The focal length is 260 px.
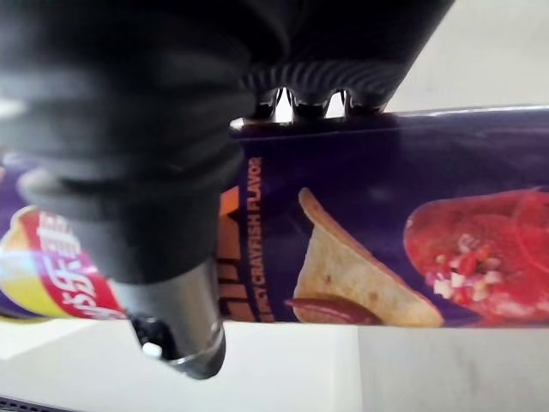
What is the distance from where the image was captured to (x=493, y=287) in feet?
0.262

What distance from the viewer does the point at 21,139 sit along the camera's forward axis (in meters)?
0.048

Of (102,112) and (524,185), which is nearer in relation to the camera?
(102,112)

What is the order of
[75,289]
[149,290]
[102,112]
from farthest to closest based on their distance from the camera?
1. [75,289]
2. [149,290]
3. [102,112]

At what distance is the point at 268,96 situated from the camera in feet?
0.281

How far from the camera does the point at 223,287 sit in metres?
0.088

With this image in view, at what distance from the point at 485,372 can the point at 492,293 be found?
150 millimetres

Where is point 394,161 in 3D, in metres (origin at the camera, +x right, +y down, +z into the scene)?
(0.038, -0.016, 0.078)

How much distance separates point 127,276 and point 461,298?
0.327 feet

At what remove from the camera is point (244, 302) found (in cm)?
9.1

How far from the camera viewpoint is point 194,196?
0.200ft

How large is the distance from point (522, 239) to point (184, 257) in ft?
0.320

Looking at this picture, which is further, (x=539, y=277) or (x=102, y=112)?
(x=539, y=277)

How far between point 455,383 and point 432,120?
0.678 ft

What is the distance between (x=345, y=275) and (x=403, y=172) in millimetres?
37

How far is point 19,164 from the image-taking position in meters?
0.089

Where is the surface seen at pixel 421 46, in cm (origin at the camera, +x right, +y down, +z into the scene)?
(3.8, -4.2, 6.4)

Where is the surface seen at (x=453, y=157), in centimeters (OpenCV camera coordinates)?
(5.7, -1.8, 7.9)

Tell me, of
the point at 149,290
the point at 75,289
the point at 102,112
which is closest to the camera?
the point at 102,112

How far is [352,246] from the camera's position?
0.082m

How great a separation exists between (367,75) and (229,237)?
0.062m

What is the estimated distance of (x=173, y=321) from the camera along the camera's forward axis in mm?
70

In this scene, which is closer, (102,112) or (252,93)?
(102,112)
